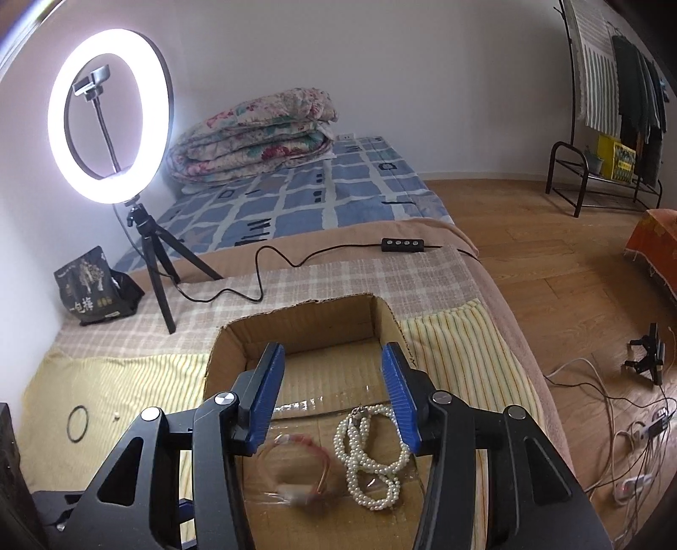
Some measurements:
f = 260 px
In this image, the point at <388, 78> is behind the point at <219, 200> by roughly 24 cm.
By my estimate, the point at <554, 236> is 87 cm from the camera.
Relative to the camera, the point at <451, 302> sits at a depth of 30 cm.
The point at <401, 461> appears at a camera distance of 17 cm.
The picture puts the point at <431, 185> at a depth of 138 cm.
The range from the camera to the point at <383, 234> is 45 cm.
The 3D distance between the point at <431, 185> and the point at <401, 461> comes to 150 cm.
